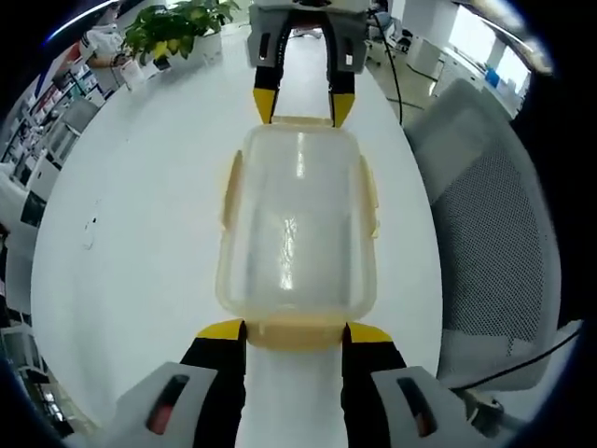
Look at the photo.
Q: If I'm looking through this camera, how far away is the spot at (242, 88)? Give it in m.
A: 0.344 m
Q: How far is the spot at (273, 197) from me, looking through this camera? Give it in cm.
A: 17.2 cm
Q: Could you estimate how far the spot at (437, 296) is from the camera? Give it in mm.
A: 197 mm
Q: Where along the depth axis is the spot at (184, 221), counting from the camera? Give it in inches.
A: 9.1 in
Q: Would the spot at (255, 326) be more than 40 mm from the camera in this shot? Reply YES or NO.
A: YES
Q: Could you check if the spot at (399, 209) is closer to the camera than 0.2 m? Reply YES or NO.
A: NO
